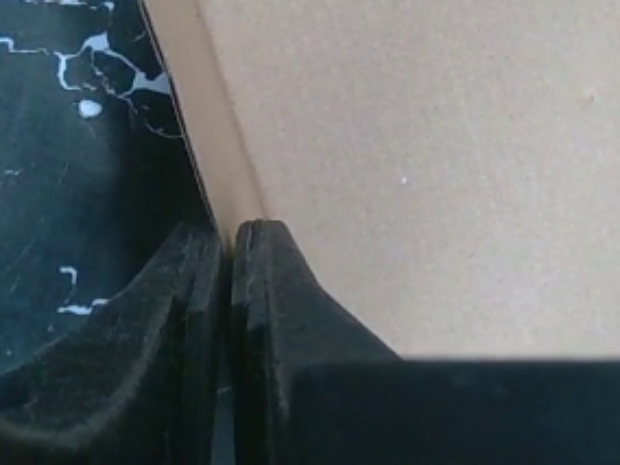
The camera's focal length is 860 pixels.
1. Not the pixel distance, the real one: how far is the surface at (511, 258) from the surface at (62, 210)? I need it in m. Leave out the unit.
0.106
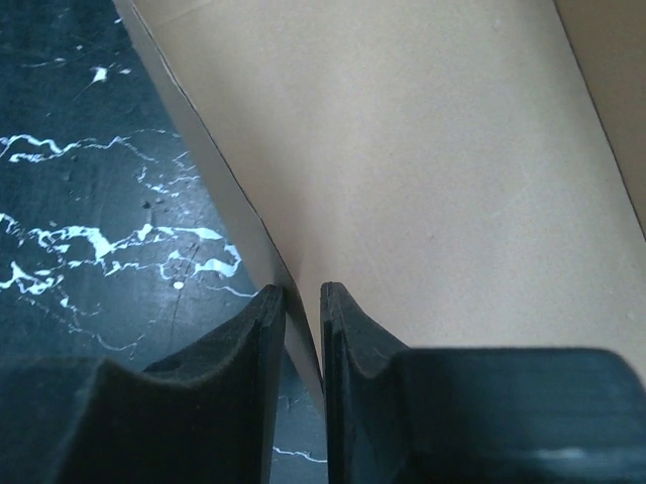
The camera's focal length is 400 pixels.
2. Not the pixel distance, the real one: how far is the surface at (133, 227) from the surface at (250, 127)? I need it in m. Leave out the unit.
0.069
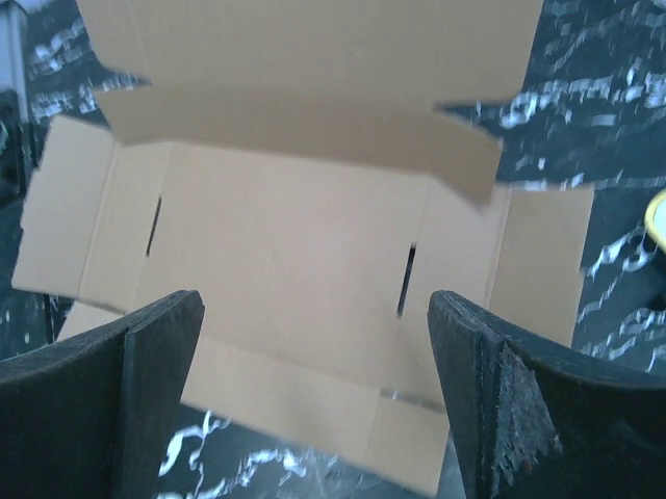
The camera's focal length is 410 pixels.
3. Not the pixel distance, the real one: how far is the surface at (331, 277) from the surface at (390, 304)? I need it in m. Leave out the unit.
0.056
